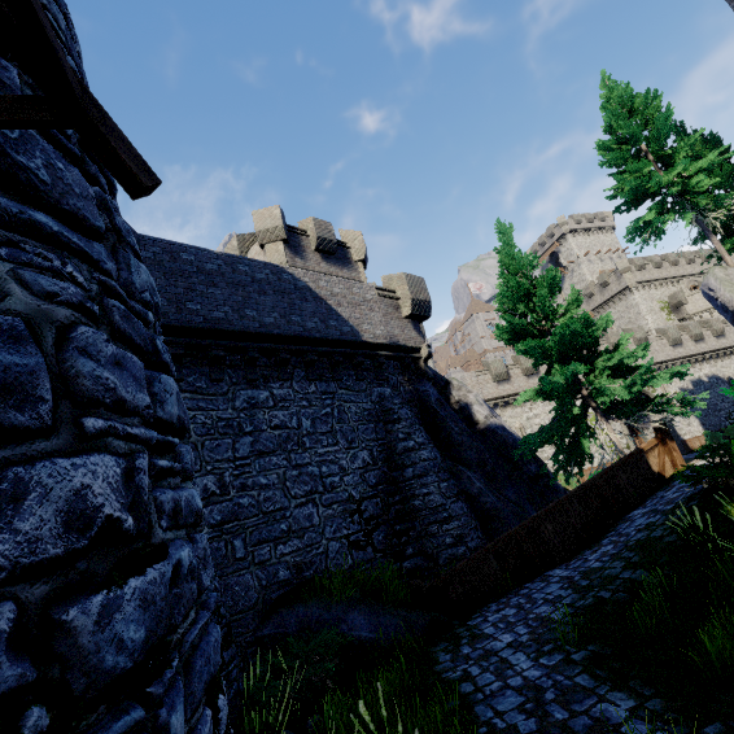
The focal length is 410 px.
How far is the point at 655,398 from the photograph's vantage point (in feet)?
42.4

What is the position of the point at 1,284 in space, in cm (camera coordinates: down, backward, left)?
(-39, -201, 172)

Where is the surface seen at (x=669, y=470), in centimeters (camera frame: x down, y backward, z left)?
(311, -1245, -921)

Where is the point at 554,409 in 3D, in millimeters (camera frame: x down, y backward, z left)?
(1402, -13935, -6360)

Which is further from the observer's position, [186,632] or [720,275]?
[720,275]

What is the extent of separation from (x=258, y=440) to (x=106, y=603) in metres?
9.55

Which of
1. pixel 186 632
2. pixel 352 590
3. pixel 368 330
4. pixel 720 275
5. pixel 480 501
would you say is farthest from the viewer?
pixel 720 275

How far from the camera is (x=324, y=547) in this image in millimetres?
11206

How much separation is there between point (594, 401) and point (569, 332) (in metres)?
2.65

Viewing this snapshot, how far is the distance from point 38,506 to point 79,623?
48 centimetres

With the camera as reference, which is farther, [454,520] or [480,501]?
[480,501]

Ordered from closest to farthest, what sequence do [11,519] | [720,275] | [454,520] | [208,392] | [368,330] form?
[11,519] → [208,392] → [454,520] → [368,330] → [720,275]

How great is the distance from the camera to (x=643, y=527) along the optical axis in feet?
30.3

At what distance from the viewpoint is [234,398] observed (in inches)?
438

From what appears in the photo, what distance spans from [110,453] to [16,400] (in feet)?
1.66

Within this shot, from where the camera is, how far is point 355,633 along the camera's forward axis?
9.07 meters

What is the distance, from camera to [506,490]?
47.6ft

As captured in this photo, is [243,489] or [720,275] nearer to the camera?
[243,489]

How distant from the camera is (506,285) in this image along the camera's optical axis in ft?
48.7

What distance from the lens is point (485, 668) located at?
6684 mm

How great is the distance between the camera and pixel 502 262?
1544cm

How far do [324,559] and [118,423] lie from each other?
32.9 feet

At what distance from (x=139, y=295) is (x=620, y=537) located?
10857mm
